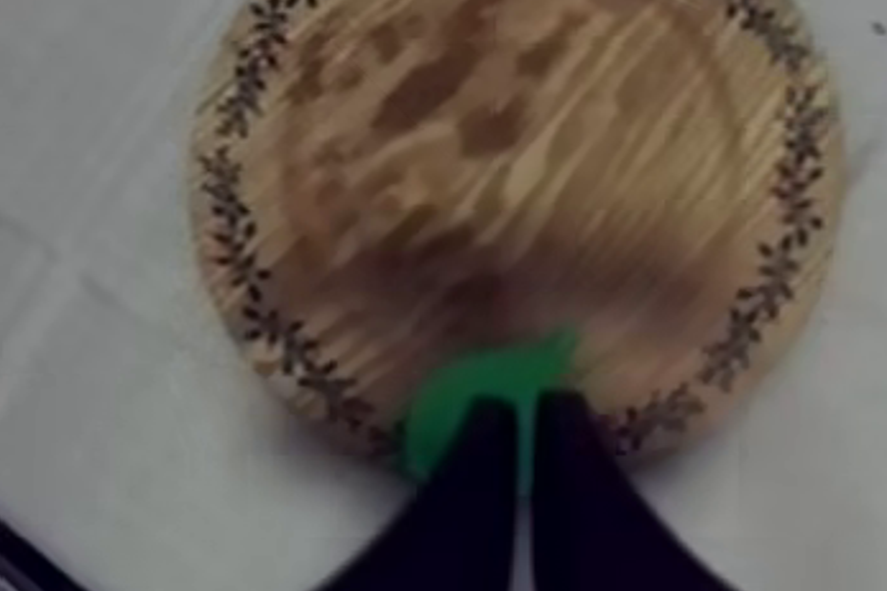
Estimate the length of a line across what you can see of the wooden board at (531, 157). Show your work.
Physical size: about 30.4 cm
Opposite edges: (192, 157), (842, 157)
Size in the image = 842 - 192 = 650 px
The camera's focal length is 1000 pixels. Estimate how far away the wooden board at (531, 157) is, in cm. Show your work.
Distance = focal length * physical size / size in the image = 1000 * 30.4 / 650 = 46.8 cm
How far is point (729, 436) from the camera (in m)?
0.43
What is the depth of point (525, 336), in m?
0.44
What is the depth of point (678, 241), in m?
0.44
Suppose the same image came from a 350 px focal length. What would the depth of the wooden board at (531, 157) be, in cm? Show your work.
Distance = focal length * physical size / size in the image = 350 * 30.4 / 650 = 16.4 cm
